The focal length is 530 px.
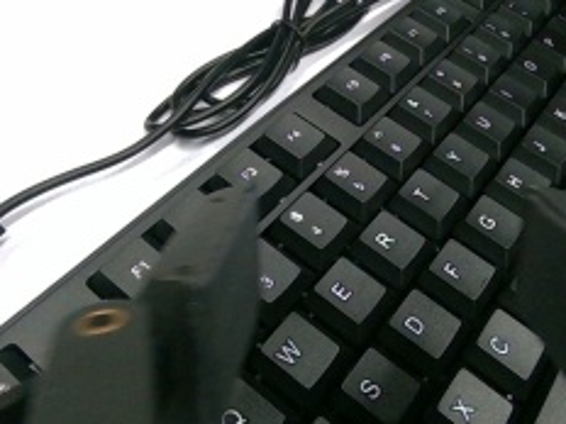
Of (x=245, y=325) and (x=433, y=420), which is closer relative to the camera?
(x=245, y=325)

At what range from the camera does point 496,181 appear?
0.481ft

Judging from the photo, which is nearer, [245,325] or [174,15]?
[245,325]

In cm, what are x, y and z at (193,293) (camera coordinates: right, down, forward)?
(-1.1, 1.0, 6.9)

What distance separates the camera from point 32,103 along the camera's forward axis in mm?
184

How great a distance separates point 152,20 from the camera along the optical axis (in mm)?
212

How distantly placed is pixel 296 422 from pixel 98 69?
0.143 meters

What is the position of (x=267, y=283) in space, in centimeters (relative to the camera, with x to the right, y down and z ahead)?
(-0.3, 1.7, 12.8)

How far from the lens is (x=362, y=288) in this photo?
128 millimetres

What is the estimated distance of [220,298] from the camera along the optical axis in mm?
74

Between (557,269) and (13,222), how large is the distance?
14.2 cm

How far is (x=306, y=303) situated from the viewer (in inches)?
5.08

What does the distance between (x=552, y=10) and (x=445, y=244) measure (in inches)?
5.09

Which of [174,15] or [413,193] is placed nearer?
[413,193]

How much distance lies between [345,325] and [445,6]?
132mm

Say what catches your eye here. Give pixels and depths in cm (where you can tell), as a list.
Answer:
- cable [252, 69]
- letter keys [511, 106]: 16.4 cm

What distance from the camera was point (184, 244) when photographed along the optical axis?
0.079 m

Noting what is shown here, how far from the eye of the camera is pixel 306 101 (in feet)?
0.539
